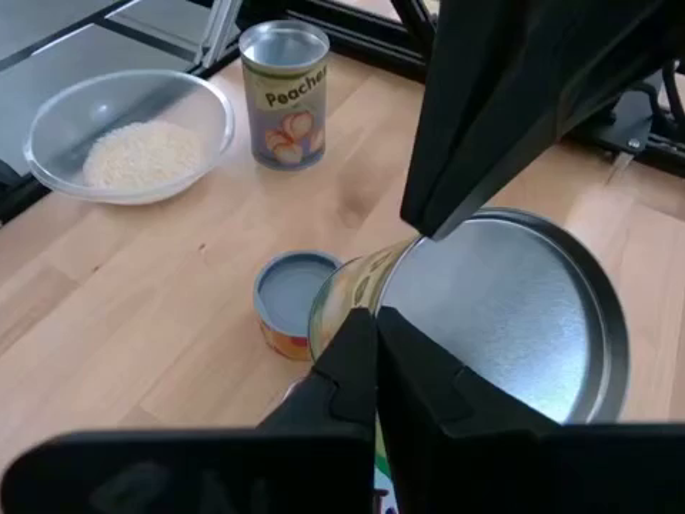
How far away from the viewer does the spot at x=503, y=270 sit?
approx. 0.139 m
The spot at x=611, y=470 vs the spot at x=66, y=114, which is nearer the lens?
the spot at x=611, y=470
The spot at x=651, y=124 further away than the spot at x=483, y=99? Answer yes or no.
yes
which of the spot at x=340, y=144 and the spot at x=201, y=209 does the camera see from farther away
the spot at x=340, y=144
